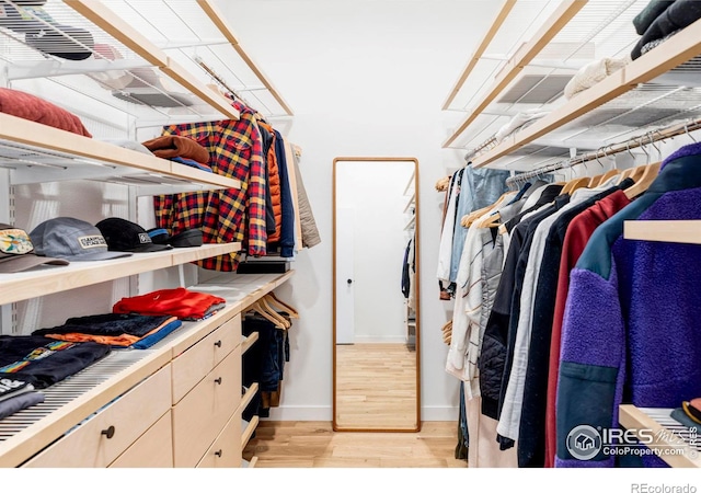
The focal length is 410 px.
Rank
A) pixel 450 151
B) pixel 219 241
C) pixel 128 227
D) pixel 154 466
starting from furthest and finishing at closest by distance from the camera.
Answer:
pixel 450 151 > pixel 219 241 > pixel 128 227 > pixel 154 466

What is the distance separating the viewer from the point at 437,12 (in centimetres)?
258

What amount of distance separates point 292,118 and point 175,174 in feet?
5.21

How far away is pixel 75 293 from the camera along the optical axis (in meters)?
1.32

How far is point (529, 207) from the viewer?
4.55 feet

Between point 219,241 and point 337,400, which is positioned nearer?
point 219,241

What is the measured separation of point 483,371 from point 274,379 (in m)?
1.29

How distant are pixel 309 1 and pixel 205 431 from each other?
8.14 ft

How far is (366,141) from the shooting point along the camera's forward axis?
263 cm

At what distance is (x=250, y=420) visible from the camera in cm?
215

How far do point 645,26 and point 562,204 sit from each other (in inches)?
19.1

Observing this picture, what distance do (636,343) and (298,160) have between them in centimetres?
213

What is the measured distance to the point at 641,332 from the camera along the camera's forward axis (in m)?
0.76

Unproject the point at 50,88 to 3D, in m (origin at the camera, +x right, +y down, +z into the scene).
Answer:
(-0.91, -0.48, 1.24)

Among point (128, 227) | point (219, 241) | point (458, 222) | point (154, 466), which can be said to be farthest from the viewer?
point (458, 222)

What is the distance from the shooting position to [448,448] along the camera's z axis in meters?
2.35

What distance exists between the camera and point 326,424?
2.62 m

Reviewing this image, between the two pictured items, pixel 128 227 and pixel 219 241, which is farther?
pixel 219 241

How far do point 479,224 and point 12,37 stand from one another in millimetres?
1505

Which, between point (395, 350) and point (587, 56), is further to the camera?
point (395, 350)

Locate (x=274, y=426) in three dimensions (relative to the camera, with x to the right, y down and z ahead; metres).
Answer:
(-0.48, 1.14, 2.60)

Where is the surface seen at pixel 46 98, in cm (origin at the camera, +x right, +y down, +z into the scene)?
(-91, -44, 122)

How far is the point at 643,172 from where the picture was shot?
3.25ft
